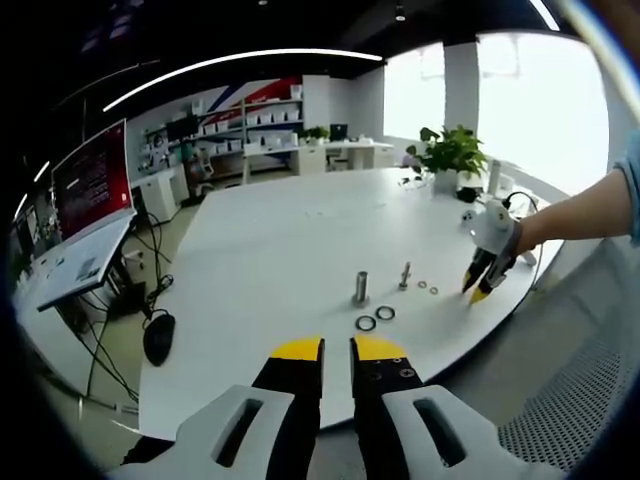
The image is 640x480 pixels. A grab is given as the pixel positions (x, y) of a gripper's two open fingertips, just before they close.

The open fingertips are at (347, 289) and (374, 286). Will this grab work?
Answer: Yes

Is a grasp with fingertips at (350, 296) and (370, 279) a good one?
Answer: Yes

